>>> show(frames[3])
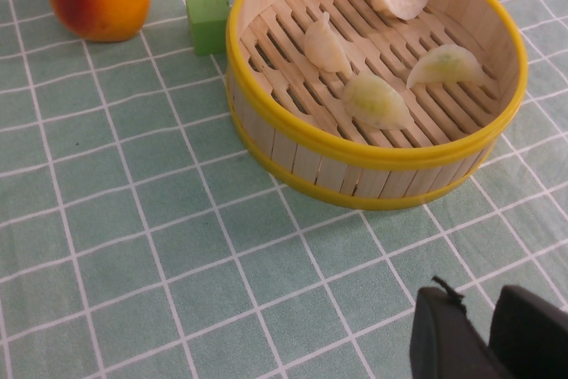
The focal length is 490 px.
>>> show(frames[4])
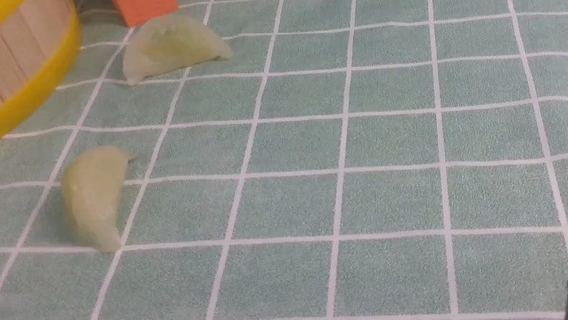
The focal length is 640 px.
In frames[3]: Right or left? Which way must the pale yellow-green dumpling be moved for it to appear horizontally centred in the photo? left
